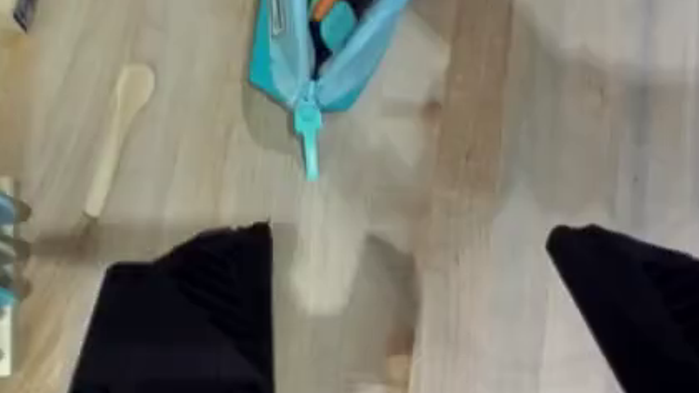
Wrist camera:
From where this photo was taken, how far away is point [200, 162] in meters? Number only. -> 0.412
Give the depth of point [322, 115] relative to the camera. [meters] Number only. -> 0.435
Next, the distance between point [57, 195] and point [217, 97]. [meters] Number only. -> 0.128
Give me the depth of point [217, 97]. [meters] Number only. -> 0.421
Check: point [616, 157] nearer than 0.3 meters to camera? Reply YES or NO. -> NO
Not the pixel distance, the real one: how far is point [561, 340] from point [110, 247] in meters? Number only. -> 0.318
